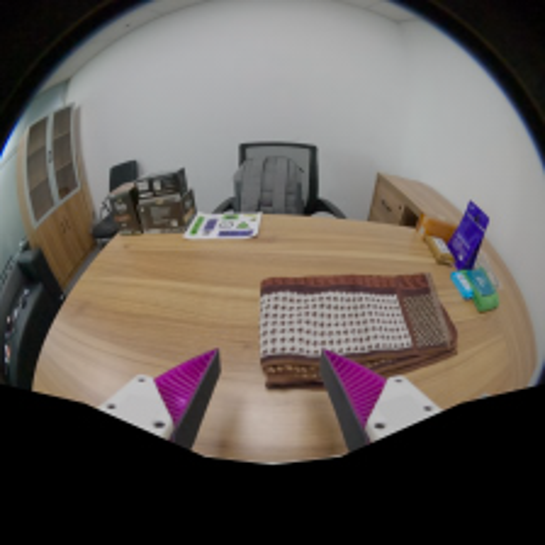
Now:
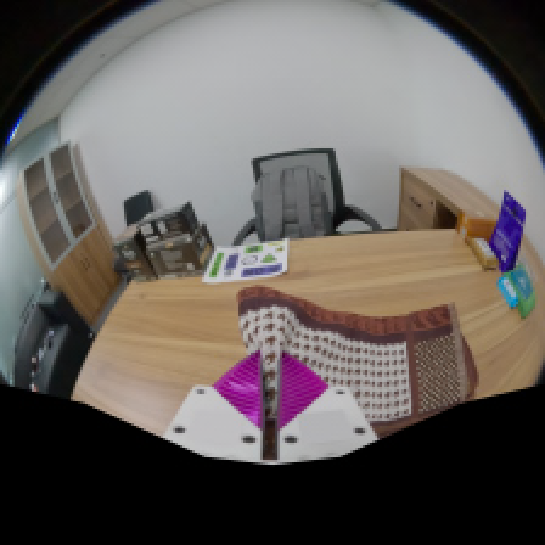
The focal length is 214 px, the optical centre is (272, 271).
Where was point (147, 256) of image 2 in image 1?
[137, 211]
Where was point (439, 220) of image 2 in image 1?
[404, 223]
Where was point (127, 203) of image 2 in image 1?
[113, 170]
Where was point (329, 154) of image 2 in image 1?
[312, 150]
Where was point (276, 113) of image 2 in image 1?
[270, 105]
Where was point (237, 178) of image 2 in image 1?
[221, 160]
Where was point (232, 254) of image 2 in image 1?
[211, 218]
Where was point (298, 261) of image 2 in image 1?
[267, 230]
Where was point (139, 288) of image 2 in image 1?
[124, 240]
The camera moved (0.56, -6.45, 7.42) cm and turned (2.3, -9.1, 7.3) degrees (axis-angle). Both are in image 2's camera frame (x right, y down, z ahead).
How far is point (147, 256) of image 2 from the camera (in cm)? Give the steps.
In image 1: (137, 211)
Lens distortion: too large to triangulate
Depth ≈ 47.1 cm
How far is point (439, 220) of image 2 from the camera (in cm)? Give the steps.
In image 1: (404, 223)
Lens distortion: too large to triangulate
Depth ≈ 73.1 cm
